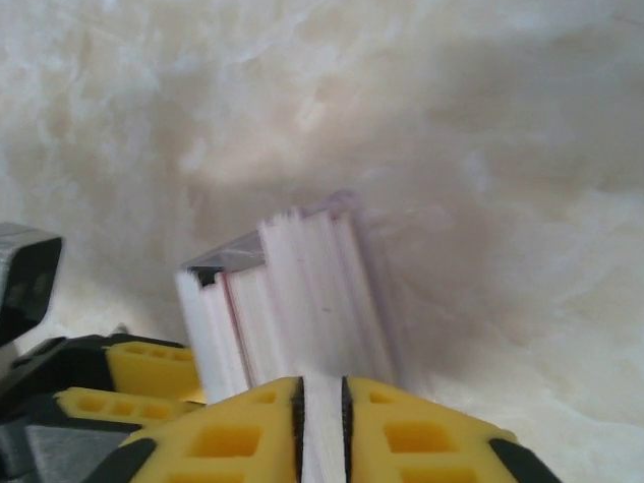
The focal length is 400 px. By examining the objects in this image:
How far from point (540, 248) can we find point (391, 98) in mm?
87

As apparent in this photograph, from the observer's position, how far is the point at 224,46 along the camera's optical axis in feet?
0.726

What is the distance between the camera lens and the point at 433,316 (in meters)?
0.169

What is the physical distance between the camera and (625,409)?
5.40 inches

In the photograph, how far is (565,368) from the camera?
0.478ft

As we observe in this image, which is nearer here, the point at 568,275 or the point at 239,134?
the point at 568,275

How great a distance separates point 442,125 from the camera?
0.165 meters

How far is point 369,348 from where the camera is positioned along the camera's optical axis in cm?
12.5

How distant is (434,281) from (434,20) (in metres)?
0.108

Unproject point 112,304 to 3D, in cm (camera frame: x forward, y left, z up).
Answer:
(28.4, 15.0, -4.5)

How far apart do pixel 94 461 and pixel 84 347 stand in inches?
2.77

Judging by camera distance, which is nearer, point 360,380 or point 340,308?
point 360,380

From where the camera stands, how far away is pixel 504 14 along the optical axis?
0.496 feet

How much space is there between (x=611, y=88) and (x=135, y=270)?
27.1 cm

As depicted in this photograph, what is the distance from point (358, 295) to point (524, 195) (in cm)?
7.7

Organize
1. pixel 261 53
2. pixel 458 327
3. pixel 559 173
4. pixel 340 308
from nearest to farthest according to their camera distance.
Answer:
pixel 340 308, pixel 559 173, pixel 458 327, pixel 261 53

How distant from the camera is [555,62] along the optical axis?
0.143 meters

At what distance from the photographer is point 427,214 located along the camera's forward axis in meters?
0.169

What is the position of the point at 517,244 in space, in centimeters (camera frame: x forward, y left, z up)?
(15.2, -7.5, -0.1)

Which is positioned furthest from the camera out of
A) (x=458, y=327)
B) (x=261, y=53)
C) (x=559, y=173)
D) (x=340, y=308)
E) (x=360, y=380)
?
(x=261, y=53)

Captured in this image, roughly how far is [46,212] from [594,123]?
1.217ft

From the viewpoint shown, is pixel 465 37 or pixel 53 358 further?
pixel 53 358

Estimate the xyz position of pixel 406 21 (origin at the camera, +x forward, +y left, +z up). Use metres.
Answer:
(0.170, -0.036, 0.094)
